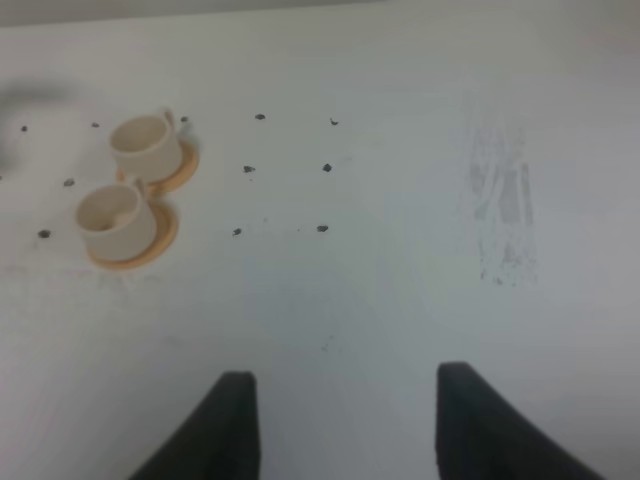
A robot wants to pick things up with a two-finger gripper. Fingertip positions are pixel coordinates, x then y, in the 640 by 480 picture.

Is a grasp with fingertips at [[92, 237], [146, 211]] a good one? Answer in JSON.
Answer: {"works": false, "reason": "too_narrow"}

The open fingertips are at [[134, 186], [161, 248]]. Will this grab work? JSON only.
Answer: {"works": false, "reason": "blocked"}

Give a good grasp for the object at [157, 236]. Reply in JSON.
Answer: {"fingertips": [[69, 247], [169, 201]]}

